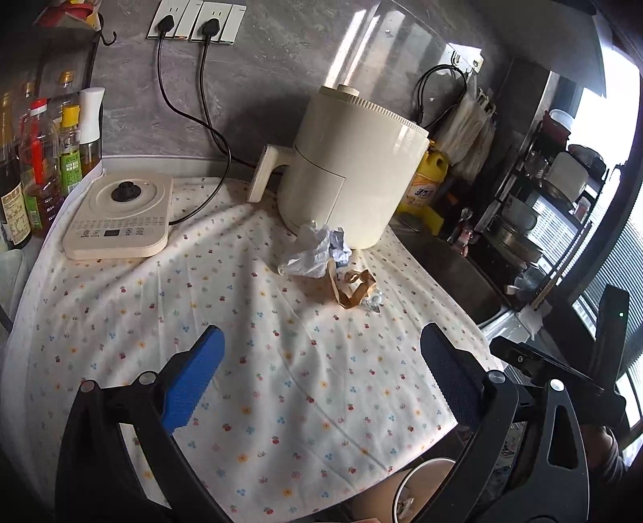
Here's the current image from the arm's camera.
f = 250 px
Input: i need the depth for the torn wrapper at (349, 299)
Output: approx. 32.1 cm
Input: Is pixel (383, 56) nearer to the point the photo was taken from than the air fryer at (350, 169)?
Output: nope
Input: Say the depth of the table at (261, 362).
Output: approx. 23.3 cm
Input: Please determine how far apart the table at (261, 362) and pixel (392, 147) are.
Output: approx. 33.8 cm
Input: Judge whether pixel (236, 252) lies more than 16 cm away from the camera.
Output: yep
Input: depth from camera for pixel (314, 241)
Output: approx. 36.1 cm
